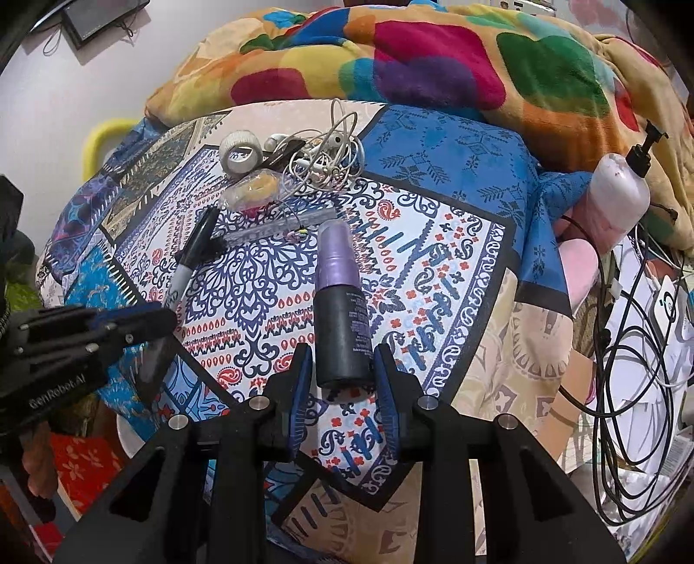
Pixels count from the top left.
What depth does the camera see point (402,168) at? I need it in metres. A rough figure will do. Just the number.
0.18

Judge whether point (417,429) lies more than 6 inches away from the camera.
no

